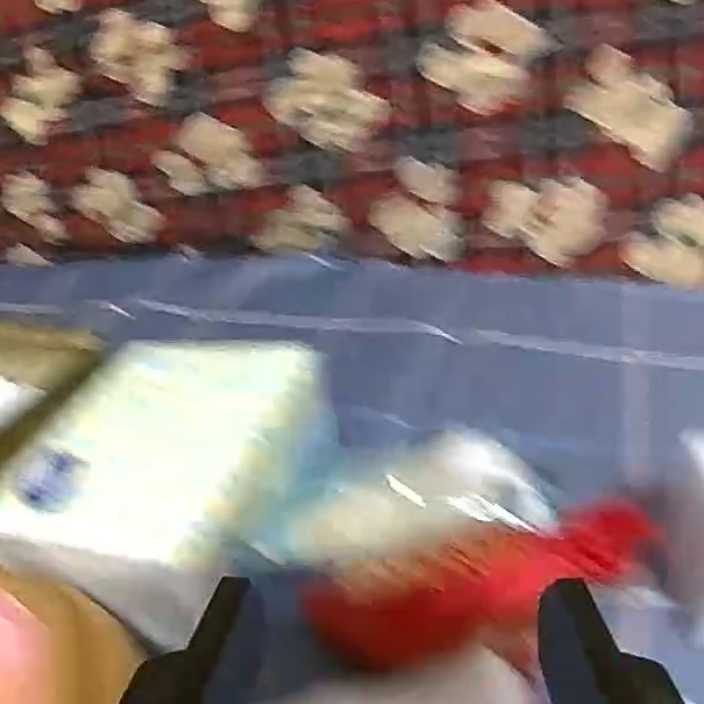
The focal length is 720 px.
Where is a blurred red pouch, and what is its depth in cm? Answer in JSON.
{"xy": [460, 599], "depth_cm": 19.3}
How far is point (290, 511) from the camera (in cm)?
25.9
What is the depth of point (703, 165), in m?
0.423
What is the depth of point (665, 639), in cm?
22.3
